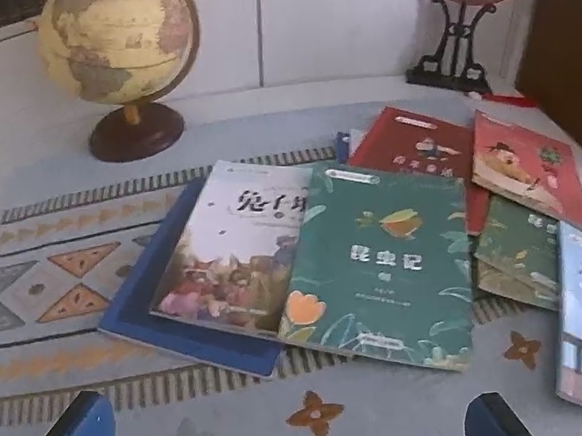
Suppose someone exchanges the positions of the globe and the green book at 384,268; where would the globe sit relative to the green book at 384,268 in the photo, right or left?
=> right
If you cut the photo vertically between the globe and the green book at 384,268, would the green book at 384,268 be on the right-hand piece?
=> yes
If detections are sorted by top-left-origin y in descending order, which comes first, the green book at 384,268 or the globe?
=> the green book
